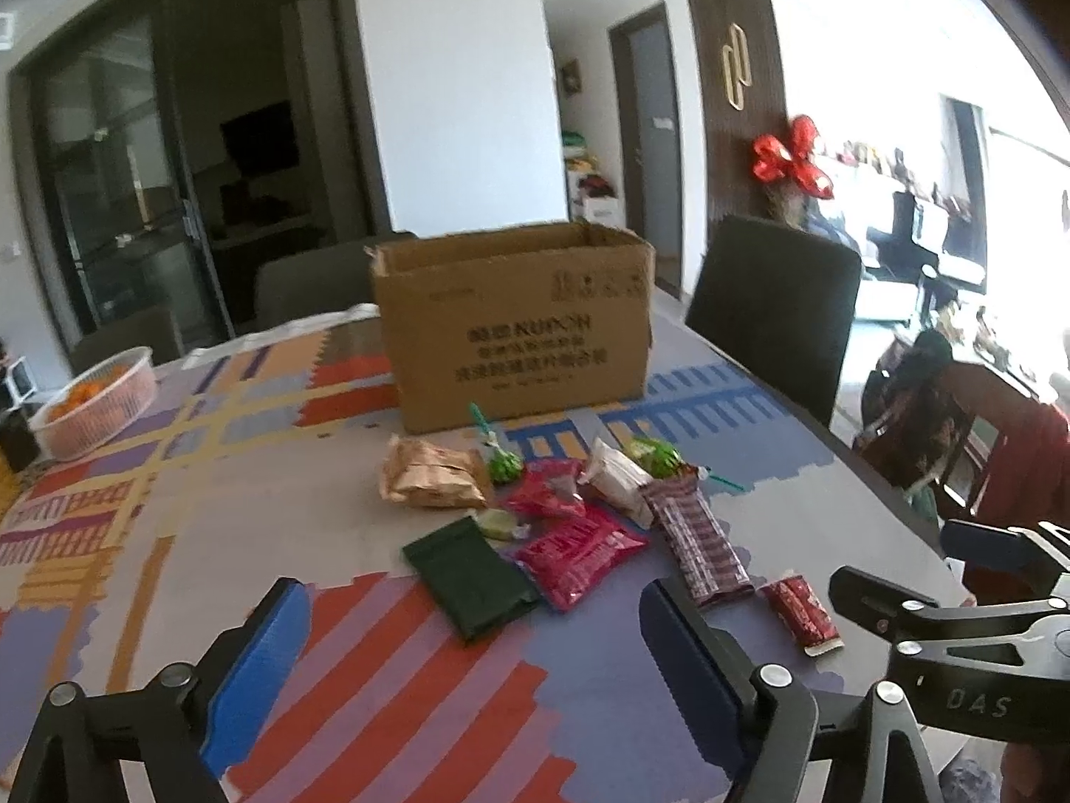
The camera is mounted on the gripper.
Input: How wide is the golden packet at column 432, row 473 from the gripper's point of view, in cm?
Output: About 4.6 centimetres.
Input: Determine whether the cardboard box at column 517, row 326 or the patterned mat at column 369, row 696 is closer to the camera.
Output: I'd say the patterned mat.
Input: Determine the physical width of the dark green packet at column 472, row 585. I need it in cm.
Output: Probably around 5.0 centimetres.
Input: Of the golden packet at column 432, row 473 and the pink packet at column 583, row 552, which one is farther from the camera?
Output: The golden packet, by depth.
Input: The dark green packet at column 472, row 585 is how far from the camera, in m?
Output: 0.260 metres from the camera.
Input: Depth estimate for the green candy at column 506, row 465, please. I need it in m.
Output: 0.330 metres, roughly.
